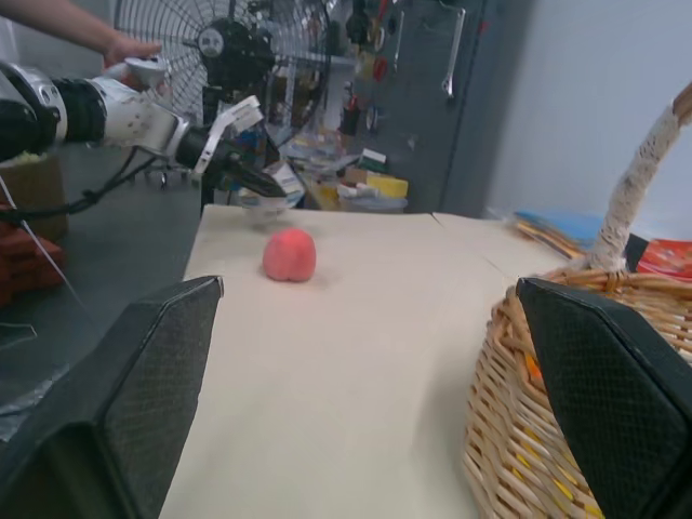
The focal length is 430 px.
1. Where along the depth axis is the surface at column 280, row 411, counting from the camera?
About 27.8 centimetres
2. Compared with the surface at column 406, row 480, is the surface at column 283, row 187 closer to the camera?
No
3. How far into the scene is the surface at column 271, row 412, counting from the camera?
About 27.6 centimetres
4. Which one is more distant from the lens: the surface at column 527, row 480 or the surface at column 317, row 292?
The surface at column 317, row 292
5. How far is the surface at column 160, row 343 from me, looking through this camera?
About 6.8 centimetres
